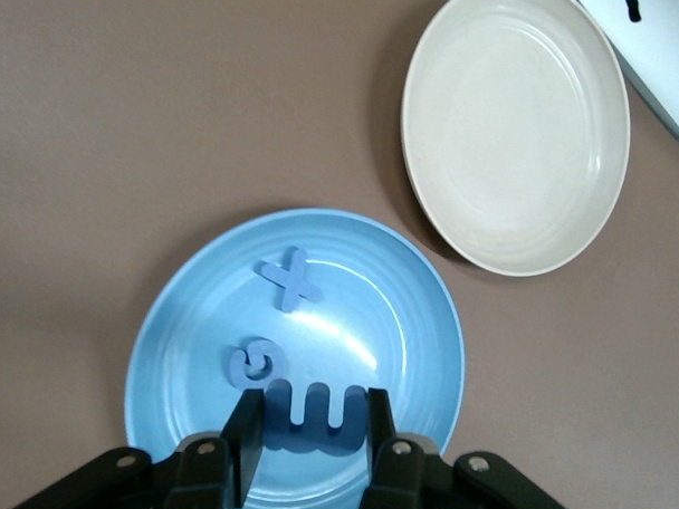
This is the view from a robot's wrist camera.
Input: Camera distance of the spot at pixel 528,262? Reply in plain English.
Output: I'd say 30.6 centimeters.
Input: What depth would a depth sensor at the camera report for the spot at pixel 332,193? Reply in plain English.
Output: I'd say 26.9 centimeters.
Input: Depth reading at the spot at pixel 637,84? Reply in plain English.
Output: It's about 35.8 centimeters away.
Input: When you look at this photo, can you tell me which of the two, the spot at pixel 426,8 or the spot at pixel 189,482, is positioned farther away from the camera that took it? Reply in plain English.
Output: Looks like the spot at pixel 426,8.
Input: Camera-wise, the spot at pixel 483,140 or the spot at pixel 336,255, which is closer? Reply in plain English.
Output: Closer: the spot at pixel 336,255
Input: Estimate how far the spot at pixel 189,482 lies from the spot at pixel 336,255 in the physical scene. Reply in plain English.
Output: approx 17.4 centimeters
